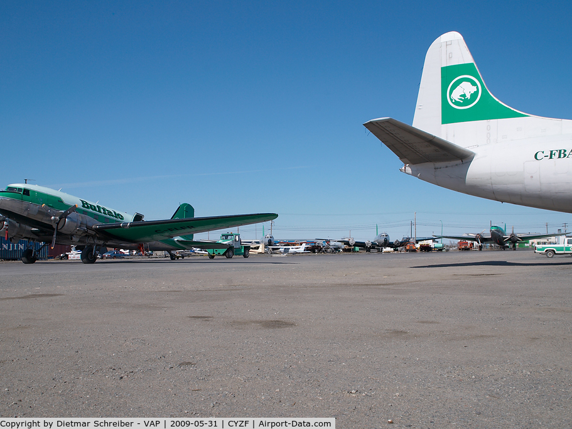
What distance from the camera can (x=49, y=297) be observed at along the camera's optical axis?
7.38 metres

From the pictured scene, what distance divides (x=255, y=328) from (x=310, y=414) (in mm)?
2425

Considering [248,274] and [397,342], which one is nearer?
[397,342]

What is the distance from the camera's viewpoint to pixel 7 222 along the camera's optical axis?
2509cm

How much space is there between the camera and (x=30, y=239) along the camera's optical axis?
26.4 m

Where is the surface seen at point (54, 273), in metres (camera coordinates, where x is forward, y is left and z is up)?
(14.29, 8.59, -2.20)

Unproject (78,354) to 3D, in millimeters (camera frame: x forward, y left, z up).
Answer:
(3541, 1906, -1289)

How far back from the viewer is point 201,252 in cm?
7544

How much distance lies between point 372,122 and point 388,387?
12163mm

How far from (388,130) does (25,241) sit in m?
49.5

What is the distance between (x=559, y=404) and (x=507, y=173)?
14750 millimetres

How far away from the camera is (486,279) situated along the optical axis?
10852mm

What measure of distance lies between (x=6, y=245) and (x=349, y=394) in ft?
168

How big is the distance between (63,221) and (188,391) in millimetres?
26008

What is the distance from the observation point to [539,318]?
5.26m

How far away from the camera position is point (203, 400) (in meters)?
2.57

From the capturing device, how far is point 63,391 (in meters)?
2.67

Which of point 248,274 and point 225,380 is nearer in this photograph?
point 225,380

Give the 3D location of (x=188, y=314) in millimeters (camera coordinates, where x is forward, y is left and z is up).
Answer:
(5709, 1444, -1473)

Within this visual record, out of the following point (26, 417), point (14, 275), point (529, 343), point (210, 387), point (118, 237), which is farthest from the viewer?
point (118, 237)

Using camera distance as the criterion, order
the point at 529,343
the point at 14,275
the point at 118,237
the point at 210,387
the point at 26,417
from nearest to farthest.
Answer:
1. the point at 26,417
2. the point at 210,387
3. the point at 529,343
4. the point at 14,275
5. the point at 118,237

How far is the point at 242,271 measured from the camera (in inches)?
617

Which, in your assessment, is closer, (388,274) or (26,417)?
(26,417)
